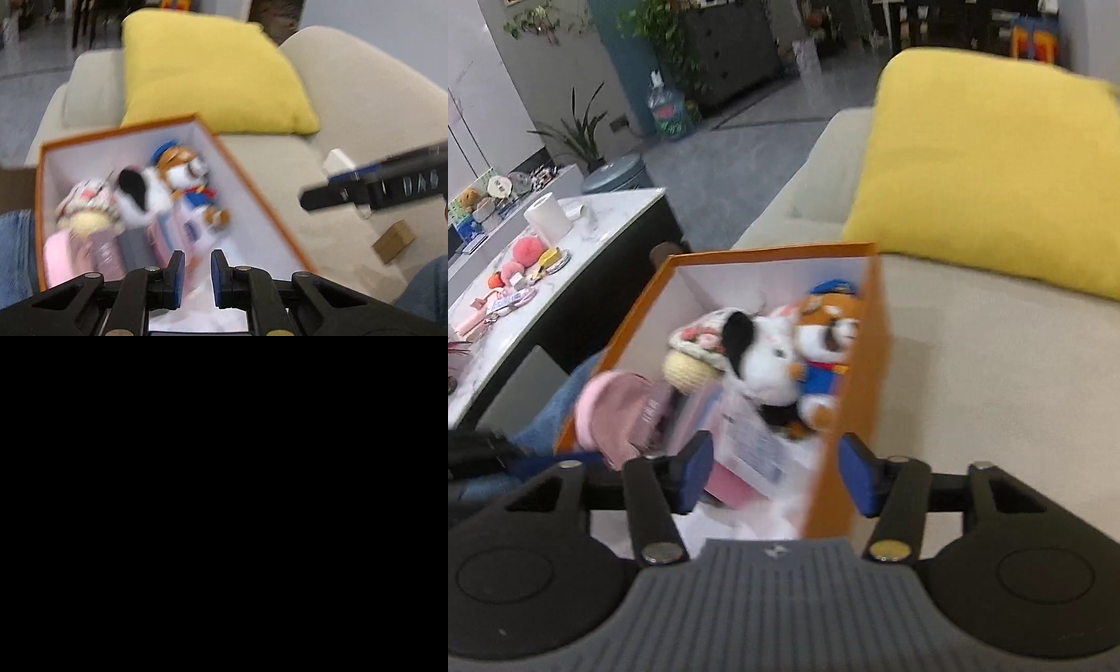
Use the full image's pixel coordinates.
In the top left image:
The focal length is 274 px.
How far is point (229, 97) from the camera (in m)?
0.522
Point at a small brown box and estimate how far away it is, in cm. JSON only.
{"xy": [394, 240], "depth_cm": 35.3}
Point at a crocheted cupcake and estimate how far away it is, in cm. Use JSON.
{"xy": [89, 211], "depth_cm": 26.8}
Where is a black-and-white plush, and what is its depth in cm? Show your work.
Position in the image: (140, 196)
Endpoints: (116, 202), (167, 188)
Size in pixels = sqrt((167 - 116)^2 + (202 - 188)^2) = 53 px
Physical size ≈ 6.0 cm
Distance from the camera = focal length * physical size / size in pixels = 274 * 6.0 / 53 = 31.0 cm
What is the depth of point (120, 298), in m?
0.078
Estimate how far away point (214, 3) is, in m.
1.632
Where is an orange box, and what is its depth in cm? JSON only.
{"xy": [235, 197], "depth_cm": 31.0}
